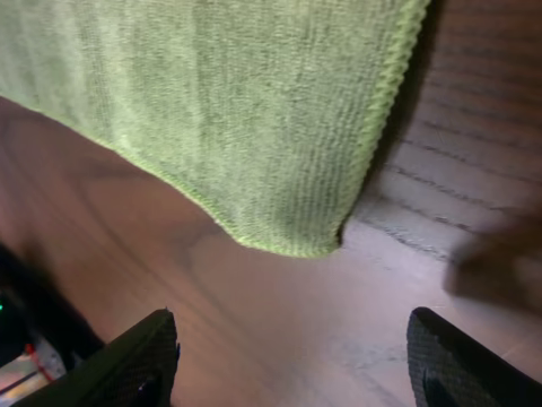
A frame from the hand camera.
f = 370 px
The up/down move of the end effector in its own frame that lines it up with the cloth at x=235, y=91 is 5.4 centimeters up.
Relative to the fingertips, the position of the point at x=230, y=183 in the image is higher.
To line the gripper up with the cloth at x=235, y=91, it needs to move 1.7 centimeters left.
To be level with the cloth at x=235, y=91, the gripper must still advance 5.2 centimeters.
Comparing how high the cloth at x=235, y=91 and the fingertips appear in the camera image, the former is higher.
